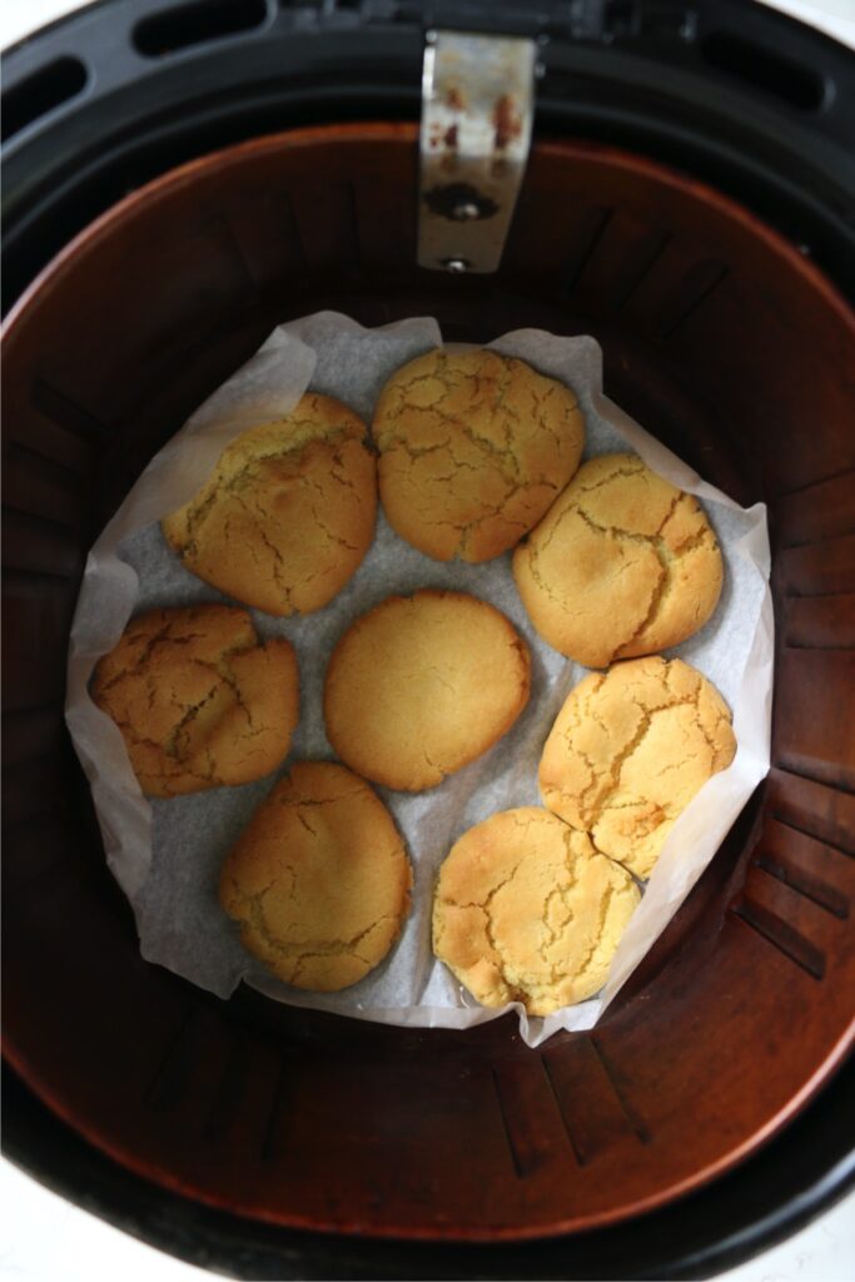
[request] Measure the basket vent slot seen at <764, 69> to the golden brown cookie seen at <319, 879>, straight line. Roughly is fine.
[reply] about 0.23 metres
[request] Depth reading at the basket vent slot seen at <764, 69>? Roughly is fine.
[reply] about 0.36 metres
[request] How much distance separates the camera from the golden brown cookie seen at <319, 879>? Roughly is fine.
[reply] about 0.44 metres
[request] Please estimate how far the white parchment paper seen at <436, 815> lies from the point at <762, 903>. Roughly is fine.
[reply] about 0.09 metres
[request] Depth-wise, which is further back, the point at <76, 261> or the point at <761, 819>?
[reply] the point at <761, 819>
[request] How far away from the viewer does the white parchment paper sit? Roughly is fine.
[reply] about 0.45 metres
[request] please estimate depth for the point at <516, 1083>
Roughly is fine.
[reply] about 0.43 metres
